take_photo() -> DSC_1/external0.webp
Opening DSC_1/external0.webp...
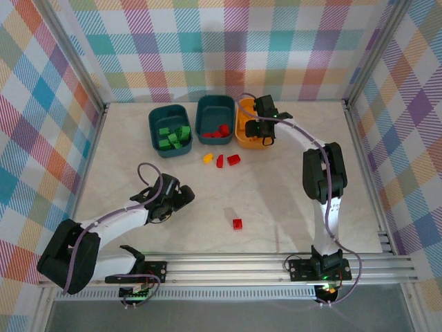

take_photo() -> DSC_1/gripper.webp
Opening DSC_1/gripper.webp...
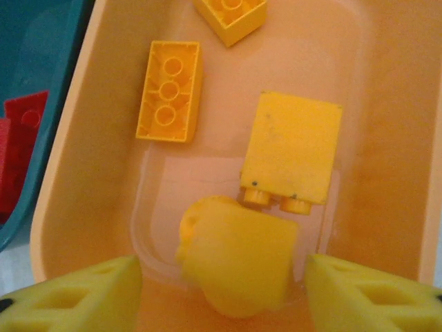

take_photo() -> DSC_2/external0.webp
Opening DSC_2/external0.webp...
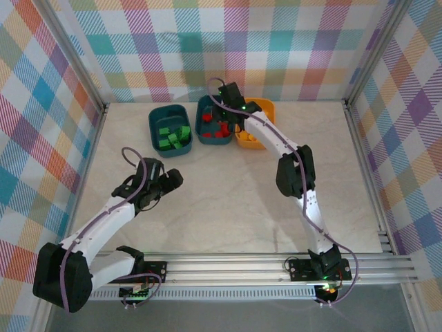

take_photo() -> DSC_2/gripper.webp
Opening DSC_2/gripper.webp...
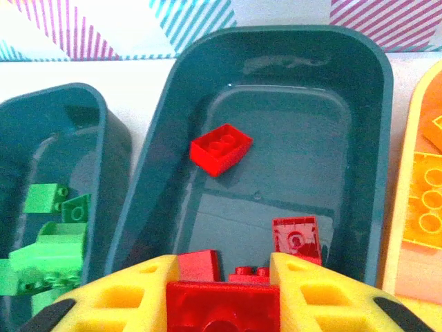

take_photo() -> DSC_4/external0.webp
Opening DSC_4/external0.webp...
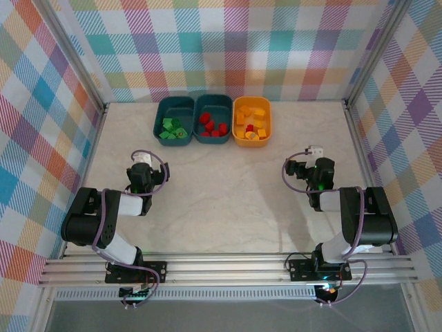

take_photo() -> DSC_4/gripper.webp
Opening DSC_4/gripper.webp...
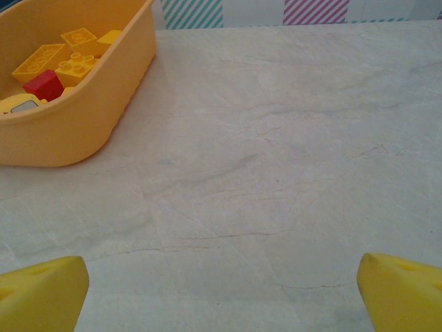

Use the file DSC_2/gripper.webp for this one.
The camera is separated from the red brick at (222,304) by 7 cm.
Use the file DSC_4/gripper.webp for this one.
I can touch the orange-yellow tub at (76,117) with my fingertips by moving 10 cm to the left, 2 cm up and 12 cm forward.
